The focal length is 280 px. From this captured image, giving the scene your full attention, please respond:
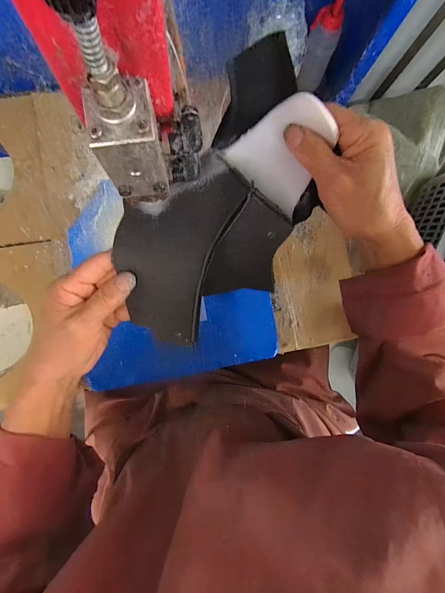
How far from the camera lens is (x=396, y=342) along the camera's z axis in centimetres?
27.5

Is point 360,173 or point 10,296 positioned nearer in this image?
point 360,173

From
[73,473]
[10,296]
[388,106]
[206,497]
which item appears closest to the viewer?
[206,497]

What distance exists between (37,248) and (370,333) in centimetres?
47.8

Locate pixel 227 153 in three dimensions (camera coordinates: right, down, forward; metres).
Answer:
(0.004, -0.127, 0.252)

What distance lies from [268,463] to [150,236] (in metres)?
0.23

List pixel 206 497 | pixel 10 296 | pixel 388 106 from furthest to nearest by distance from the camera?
1. pixel 388 106
2. pixel 10 296
3. pixel 206 497

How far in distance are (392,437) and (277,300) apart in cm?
23.3

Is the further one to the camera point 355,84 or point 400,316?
point 355,84

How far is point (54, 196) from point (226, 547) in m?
0.49

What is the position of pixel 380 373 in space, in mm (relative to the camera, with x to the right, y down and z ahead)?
(171, 83, 308)

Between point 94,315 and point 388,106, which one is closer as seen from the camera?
point 94,315

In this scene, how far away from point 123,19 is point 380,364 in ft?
1.11

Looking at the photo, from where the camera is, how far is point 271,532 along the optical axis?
18.8cm

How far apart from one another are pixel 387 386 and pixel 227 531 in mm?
215

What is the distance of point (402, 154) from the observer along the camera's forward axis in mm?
532

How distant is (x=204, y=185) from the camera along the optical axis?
0.844 feet

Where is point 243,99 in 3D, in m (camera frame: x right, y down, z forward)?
(0.016, -0.150, 0.216)

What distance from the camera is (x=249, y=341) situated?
45.7 cm

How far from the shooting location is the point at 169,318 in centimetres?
27.8

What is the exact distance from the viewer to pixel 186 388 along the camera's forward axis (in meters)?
0.50

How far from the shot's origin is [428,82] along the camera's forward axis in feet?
2.03

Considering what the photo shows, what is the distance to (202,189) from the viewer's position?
259 mm
